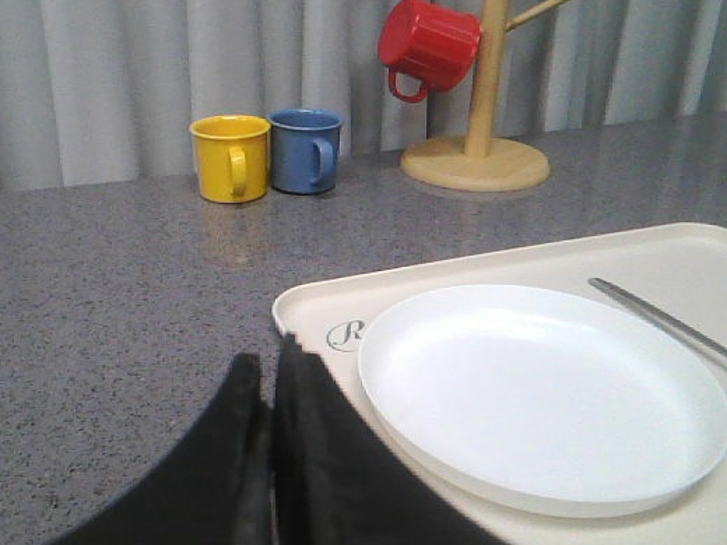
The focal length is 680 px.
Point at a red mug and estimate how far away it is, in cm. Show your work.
Location: (429, 39)
Edges: (379, 39), (469, 67)
Size in pixels = sqrt((469 - 379)**2 + (67 - 39)**2) = 94 px
True size ~ 8.9 cm
Depth = focal length * true size / size in pixels = 680 * 8.9 / 94 = 64.4 cm
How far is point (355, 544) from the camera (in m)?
0.065
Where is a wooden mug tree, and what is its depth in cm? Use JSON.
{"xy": [480, 161], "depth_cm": 71.0}
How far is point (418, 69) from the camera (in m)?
0.638
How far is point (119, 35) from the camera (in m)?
0.653
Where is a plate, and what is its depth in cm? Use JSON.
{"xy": [545, 401], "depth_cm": 36.9}
